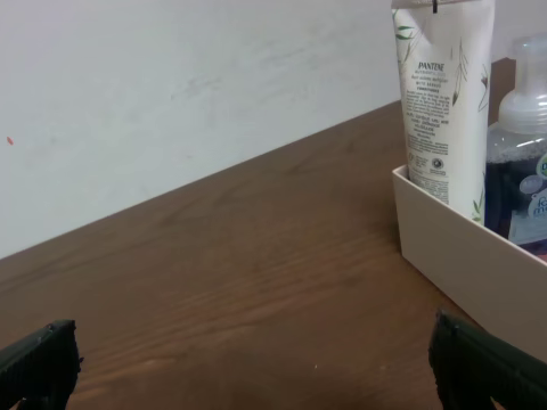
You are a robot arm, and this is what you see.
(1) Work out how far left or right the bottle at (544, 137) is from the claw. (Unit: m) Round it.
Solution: Right: 0.20 m
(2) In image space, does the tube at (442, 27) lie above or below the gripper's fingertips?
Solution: Above
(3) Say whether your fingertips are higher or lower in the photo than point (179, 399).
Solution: Higher
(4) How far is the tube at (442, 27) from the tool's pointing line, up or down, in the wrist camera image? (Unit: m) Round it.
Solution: Up: 0.07 m
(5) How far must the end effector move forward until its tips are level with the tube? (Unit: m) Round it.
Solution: 0.17 m
